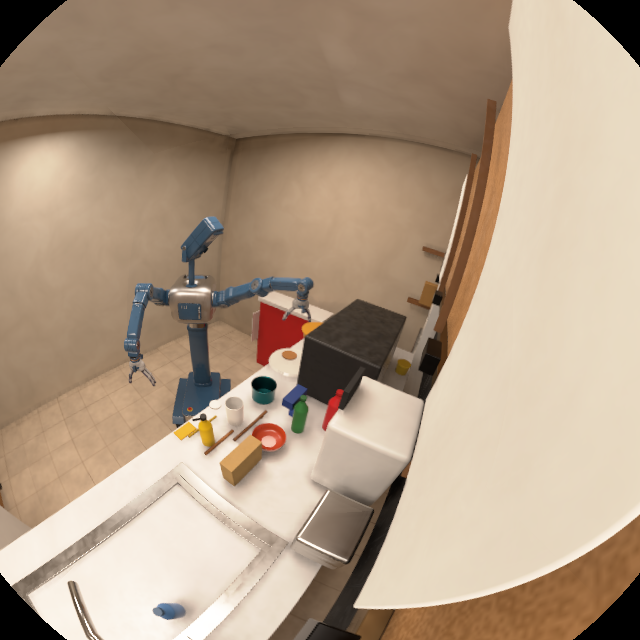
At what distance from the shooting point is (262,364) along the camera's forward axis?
9.428 ft

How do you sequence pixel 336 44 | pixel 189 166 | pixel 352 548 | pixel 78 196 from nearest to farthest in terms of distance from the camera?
pixel 352 548 → pixel 336 44 → pixel 78 196 → pixel 189 166

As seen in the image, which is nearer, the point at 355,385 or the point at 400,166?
the point at 355,385

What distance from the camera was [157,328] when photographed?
103.11 inches

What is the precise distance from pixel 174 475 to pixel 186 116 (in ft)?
9.199

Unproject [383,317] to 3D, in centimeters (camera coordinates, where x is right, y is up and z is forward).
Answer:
(41.6, 1.6, 157.4)

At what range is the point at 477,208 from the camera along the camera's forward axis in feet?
2.112

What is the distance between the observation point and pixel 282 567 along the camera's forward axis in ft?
1.640

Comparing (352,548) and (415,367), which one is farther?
(415,367)

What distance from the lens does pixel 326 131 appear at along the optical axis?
6.495 feet

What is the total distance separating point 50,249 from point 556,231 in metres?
2.742

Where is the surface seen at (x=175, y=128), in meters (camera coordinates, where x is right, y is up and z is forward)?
(-1.543, 2.045, 1.736)

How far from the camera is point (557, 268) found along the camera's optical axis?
0.216 feet

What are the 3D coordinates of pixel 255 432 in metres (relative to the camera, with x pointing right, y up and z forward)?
(-0.285, -0.497, 0.984)

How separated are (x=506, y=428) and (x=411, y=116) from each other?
1951mm

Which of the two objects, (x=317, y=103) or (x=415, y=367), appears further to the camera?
(x=415, y=367)

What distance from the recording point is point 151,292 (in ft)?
3.637

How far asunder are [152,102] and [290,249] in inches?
83.31

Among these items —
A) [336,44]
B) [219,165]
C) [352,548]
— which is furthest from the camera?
[219,165]

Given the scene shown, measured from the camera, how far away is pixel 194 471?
75.8 centimetres

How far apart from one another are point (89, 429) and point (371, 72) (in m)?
3.349

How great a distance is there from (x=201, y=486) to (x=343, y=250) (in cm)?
224.5

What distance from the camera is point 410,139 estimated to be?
168.1 centimetres
